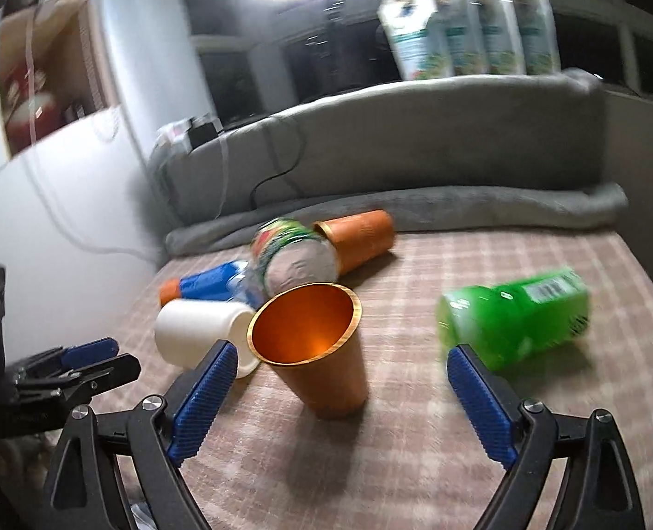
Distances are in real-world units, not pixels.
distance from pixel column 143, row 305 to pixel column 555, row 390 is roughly fifty-five centimetres
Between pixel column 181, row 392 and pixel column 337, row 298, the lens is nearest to pixel column 181, row 392.
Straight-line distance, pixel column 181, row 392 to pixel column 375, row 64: one hundred eighteen centimetres.
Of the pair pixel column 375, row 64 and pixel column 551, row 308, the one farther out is pixel column 375, row 64.
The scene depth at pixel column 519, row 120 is twenty-six centimetres.
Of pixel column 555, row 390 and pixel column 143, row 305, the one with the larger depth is pixel column 143, row 305.
